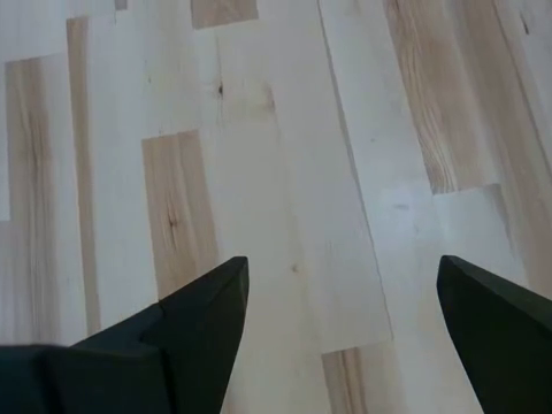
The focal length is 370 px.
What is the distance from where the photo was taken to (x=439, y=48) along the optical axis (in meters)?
0.248

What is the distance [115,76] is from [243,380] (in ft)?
0.708

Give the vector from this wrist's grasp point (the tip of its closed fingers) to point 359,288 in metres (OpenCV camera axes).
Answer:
(0.029, 0.030, 0.114)

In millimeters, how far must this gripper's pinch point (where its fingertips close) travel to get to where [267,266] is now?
127

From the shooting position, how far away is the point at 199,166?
248mm

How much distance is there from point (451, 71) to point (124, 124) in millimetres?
222

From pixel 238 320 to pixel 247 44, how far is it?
21.9cm

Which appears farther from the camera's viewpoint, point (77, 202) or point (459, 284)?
point (77, 202)

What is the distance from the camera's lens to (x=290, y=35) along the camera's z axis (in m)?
0.261

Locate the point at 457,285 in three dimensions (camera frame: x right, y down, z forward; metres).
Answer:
(0.045, 0.020, 0.089)

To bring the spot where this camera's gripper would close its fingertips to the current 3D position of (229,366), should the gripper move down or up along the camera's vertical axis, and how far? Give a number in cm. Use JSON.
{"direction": "down", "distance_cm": 1.9}

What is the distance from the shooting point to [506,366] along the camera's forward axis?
0.230 feet

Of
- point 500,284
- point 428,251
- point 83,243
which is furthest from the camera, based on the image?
point 83,243

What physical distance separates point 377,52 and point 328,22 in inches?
1.62

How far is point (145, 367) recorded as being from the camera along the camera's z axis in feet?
0.182

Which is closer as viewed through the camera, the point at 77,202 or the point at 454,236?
the point at 454,236

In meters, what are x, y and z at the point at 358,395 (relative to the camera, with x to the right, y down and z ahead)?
(0.047, 0.108, 0.210)

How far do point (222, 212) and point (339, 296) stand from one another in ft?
0.293

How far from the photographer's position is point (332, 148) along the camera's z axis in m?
0.241

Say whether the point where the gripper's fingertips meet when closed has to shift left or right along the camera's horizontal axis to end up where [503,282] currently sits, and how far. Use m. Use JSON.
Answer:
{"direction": "right", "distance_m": 0.032}

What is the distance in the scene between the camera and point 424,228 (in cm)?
22.5

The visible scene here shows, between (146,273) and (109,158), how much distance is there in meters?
0.080

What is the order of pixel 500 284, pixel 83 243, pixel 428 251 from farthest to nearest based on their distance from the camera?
pixel 83 243 → pixel 428 251 → pixel 500 284

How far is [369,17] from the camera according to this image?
0.845ft

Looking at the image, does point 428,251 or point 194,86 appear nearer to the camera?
point 428,251

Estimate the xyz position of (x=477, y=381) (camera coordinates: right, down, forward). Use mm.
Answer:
(46, 40, 81)

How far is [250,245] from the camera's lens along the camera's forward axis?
234 millimetres
